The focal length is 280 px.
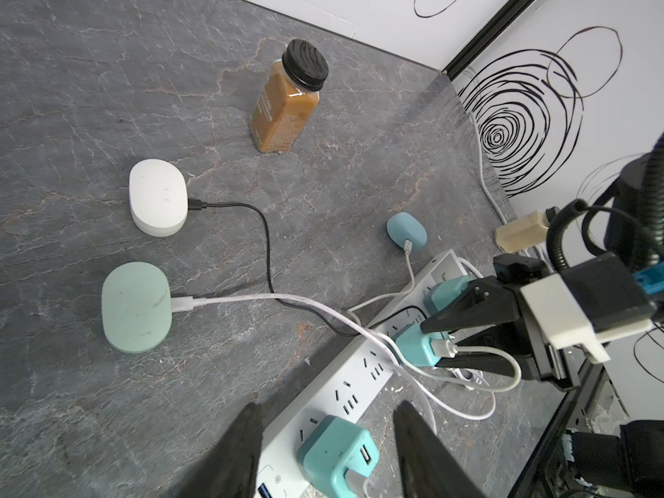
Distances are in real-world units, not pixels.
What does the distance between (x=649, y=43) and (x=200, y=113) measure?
78.1 cm

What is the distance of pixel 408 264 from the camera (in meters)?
0.388

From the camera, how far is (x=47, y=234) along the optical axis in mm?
195

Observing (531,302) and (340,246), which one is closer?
(531,302)

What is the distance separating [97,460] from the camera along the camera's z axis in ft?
0.562

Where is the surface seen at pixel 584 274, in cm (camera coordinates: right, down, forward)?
(13.5, 1.3, 15.2)

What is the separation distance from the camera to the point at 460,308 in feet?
0.828

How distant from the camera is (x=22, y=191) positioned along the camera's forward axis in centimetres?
19.6

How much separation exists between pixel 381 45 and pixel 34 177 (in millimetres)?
633

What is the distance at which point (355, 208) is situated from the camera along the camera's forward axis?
37.9cm

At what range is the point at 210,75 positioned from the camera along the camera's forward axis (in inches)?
12.71

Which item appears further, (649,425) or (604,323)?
(649,425)

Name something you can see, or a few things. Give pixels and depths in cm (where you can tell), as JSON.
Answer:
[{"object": "white cable", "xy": [233, 298]}, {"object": "smaller blue case", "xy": [405, 230], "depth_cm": 38.9}, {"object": "mint-green oval earbud case", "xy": [135, 306], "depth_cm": 18.9}, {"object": "black cap", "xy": [306, 65], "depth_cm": 25.1}, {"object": "long white power strip", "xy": [345, 383], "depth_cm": 25.1}, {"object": "white oval case", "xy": [157, 195], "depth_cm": 21.9}]

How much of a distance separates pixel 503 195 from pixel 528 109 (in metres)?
0.200

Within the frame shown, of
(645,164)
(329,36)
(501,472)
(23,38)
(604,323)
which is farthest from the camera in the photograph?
(329,36)

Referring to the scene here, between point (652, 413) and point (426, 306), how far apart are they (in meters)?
0.661

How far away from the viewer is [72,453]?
0.547 ft

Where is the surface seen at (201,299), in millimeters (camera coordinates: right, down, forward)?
(-111, 40, 235)
